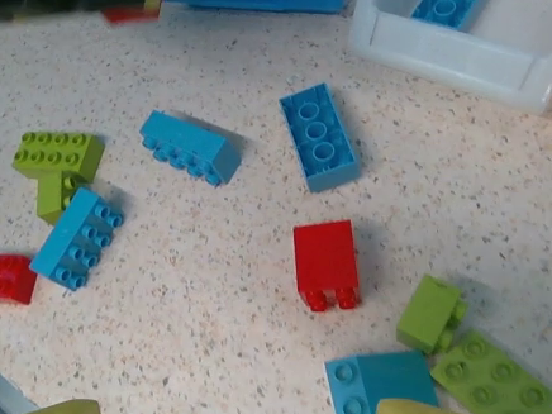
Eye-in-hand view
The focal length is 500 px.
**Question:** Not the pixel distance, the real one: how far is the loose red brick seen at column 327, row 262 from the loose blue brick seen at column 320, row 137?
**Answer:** 8 cm

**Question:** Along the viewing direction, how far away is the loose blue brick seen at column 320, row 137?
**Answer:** 31 cm

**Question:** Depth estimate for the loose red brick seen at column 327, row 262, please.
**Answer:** 26 cm

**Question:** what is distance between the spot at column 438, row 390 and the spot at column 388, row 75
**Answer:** 20 cm

